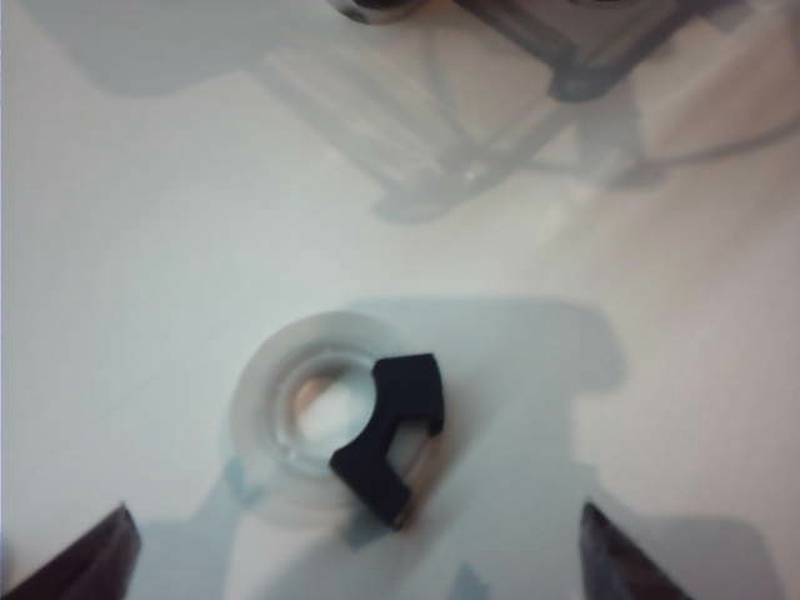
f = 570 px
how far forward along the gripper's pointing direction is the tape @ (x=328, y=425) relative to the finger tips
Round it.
Estimated 5 cm.
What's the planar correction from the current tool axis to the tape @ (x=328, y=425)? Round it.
You'd move 1 cm left and 2 cm down.
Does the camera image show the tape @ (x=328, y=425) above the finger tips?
Yes.
